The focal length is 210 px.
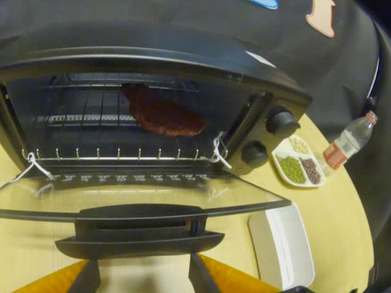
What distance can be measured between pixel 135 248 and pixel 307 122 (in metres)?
0.70

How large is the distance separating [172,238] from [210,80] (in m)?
0.14

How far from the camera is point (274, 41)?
19.73 inches

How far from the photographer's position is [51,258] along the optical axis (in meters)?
0.15

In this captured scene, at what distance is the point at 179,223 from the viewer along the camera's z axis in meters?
0.13

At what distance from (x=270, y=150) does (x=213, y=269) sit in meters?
0.22

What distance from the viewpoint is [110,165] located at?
0.24 meters

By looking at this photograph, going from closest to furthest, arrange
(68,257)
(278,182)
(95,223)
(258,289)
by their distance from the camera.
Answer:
(258,289)
(95,223)
(68,257)
(278,182)

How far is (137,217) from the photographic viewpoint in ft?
0.39

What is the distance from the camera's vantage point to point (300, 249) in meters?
0.24

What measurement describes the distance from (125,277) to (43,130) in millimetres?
238

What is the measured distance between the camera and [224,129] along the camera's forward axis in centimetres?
26.6

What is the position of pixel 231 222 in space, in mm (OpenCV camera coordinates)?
(57, 120, 270)

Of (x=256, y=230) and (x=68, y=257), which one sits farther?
(x=256, y=230)

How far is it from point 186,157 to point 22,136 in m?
0.21

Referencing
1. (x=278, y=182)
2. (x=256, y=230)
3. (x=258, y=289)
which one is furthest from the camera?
(x=278, y=182)

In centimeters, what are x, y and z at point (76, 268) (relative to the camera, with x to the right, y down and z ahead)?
(-7.5, 9.4, 9.5)

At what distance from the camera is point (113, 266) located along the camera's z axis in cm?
17.1

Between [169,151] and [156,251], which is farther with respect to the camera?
[169,151]

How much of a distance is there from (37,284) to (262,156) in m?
0.28

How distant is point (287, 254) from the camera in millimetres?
249

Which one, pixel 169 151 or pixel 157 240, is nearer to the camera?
pixel 157 240

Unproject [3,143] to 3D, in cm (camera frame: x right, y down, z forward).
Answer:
(-20.7, -1.3, 14.8)
